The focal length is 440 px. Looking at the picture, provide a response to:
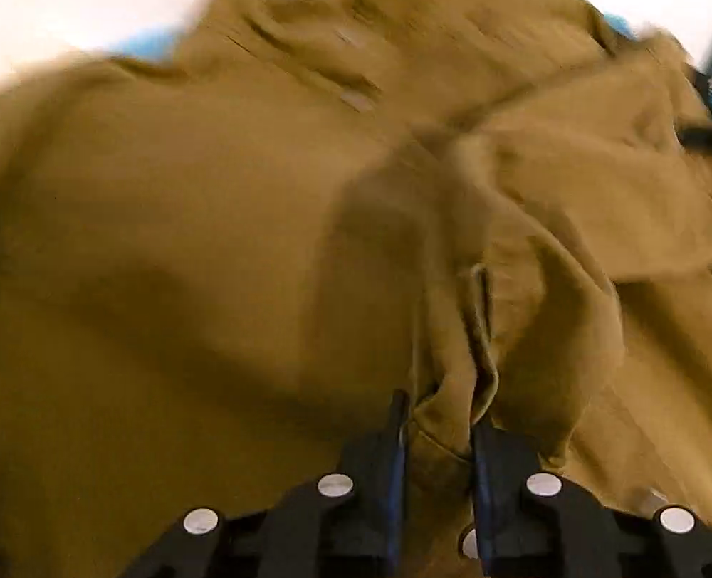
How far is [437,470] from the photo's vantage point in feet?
0.30

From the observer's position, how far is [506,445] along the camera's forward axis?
0.09m

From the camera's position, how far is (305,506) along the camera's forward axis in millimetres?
69

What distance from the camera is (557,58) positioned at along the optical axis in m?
0.24

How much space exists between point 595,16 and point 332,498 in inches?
13.70

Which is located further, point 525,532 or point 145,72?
point 145,72

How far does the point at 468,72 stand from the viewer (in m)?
0.25

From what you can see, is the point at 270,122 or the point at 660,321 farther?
the point at 270,122

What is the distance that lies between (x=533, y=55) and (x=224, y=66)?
190 millimetres

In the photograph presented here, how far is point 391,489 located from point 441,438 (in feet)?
0.07

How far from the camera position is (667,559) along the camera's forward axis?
0.04 m

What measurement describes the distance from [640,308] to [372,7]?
250 millimetres

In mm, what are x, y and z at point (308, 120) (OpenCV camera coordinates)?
(-27, -86, 215)

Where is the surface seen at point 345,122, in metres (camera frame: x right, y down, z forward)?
(-0.008, -0.090, 0.226)

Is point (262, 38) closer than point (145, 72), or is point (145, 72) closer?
point (145, 72)

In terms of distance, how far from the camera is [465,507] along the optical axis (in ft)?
0.29

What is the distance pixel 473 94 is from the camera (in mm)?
242

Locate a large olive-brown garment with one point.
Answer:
(185,266)
